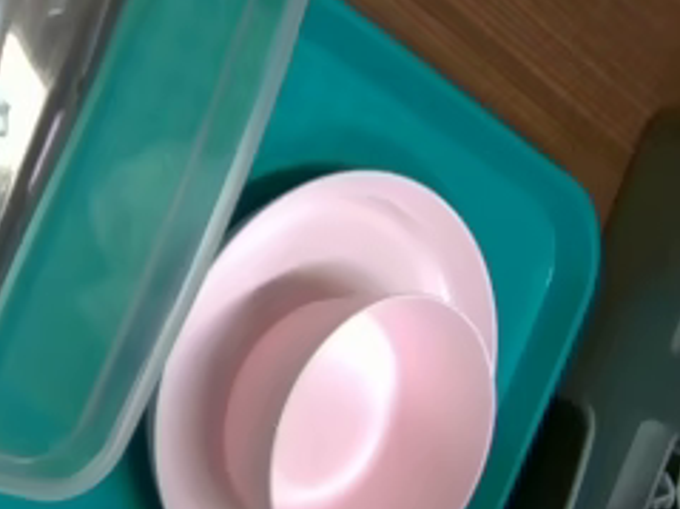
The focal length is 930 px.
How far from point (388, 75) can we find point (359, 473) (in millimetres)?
174

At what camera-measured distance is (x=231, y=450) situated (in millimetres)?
356

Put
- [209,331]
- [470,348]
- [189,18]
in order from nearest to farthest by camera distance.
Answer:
[189,18] → [209,331] → [470,348]

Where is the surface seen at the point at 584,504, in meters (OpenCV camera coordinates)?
(0.117, 0.125, 0.492)

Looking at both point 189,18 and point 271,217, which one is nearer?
point 189,18

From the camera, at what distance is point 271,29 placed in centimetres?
24.6

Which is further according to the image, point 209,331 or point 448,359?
point 448,359

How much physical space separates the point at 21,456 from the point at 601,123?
0.386 m

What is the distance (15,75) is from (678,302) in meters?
0.353

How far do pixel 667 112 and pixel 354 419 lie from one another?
261 millimetres

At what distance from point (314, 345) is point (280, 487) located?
0.088 m

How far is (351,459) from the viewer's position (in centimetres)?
42.3

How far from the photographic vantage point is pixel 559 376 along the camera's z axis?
513 millimetres

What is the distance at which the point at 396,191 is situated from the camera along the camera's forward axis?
0.404 meters

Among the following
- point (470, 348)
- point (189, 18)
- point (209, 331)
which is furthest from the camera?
point (470, 348)

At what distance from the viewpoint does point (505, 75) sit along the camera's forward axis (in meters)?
0.468

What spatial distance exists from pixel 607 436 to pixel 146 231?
1.059 feet

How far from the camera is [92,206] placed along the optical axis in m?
0.289

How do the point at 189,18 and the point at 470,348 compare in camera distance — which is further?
the point at 470,348

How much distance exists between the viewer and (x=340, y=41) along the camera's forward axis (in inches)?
15.23

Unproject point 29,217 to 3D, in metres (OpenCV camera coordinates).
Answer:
(-0.103, -0.013, 0.297)

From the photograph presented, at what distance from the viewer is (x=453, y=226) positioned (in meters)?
0.426

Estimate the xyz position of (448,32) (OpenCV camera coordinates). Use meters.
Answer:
(0.044, -0.098, 0.438)
